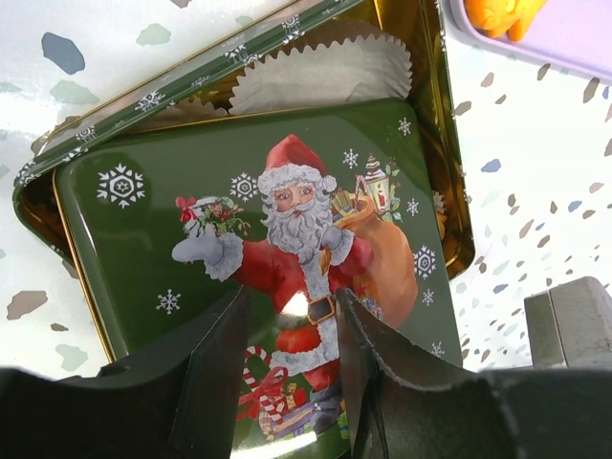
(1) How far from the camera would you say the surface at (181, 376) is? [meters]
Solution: approx. 0.070 meters
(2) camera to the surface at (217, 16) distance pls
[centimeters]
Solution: approx. 16.2 centimeters
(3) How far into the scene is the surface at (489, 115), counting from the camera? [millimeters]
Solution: approx. 252 millimeters
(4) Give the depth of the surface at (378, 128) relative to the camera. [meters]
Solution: approx. 0.180 meters
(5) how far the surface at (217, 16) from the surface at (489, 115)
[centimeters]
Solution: approx. 18.6 centimeters
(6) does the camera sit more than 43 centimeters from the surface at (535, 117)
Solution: no
